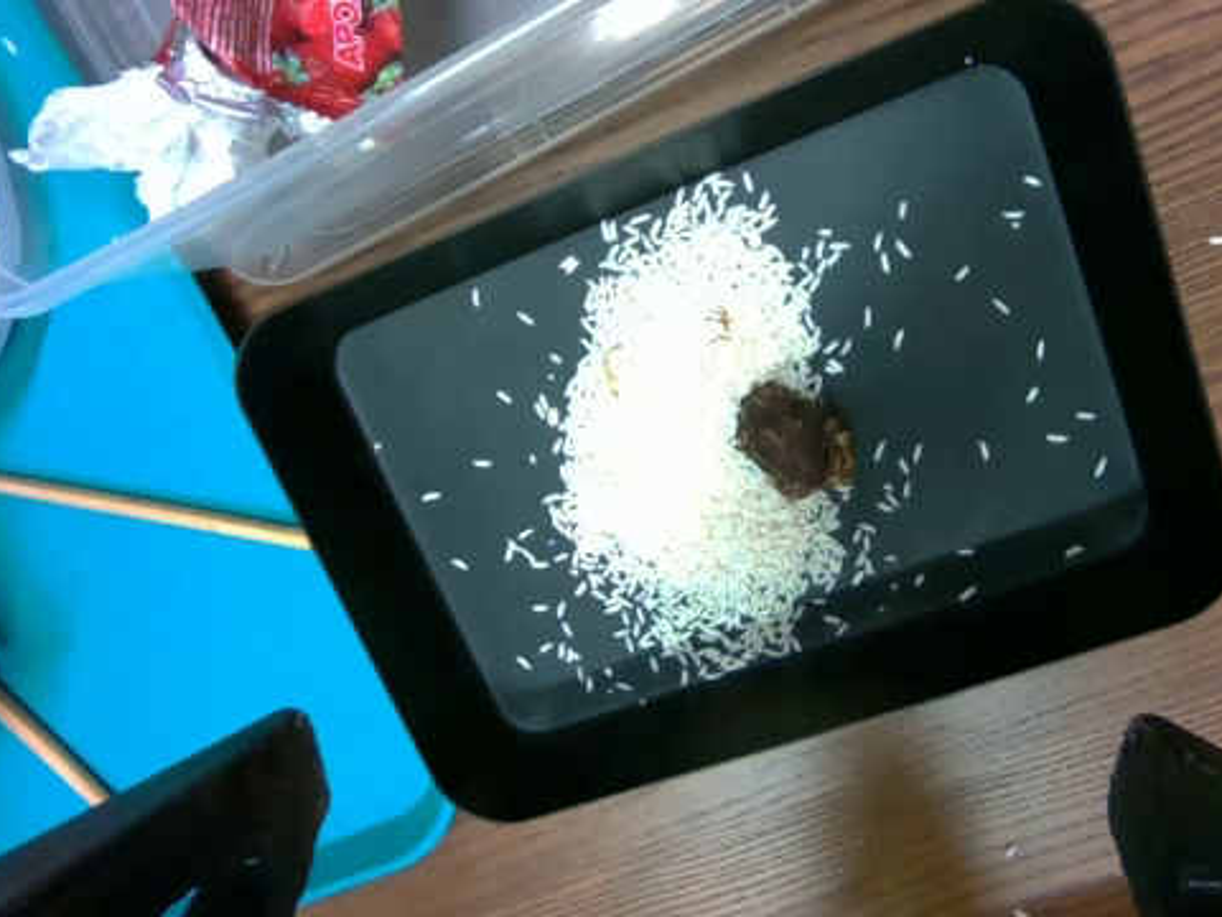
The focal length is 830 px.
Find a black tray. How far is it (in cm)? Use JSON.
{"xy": [372, 368], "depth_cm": 28.9}
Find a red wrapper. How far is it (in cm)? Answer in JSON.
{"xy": [309, 49], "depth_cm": 21.7}
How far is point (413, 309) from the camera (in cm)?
28.3
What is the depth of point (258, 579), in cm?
31.3
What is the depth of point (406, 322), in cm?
28.4
